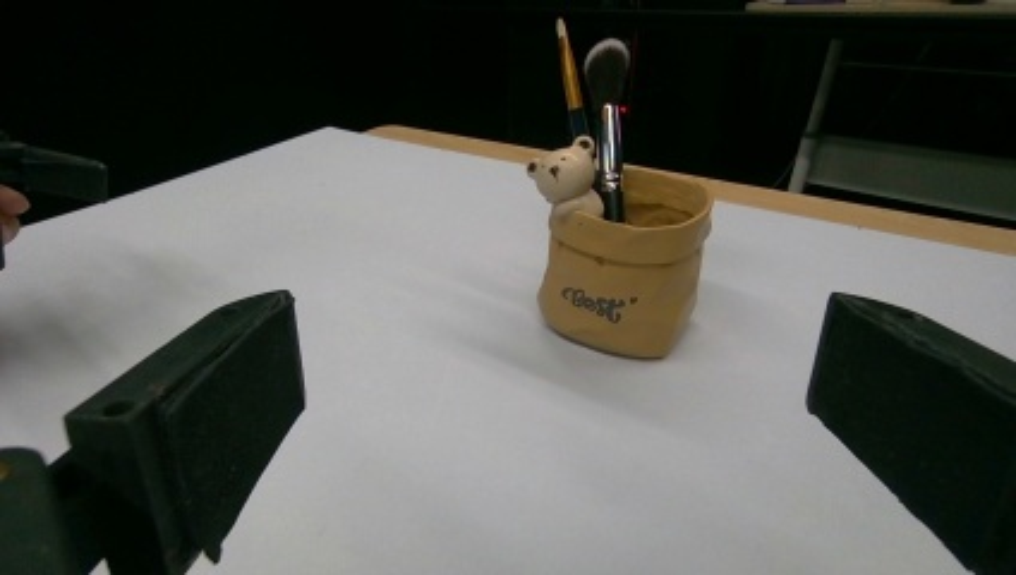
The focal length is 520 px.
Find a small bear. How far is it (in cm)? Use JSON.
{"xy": [561, 171], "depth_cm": 23.3}
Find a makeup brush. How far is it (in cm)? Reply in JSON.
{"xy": [607, 58], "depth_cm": 27.0}
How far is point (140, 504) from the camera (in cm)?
5.5
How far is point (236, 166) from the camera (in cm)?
56.1
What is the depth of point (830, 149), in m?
1.49
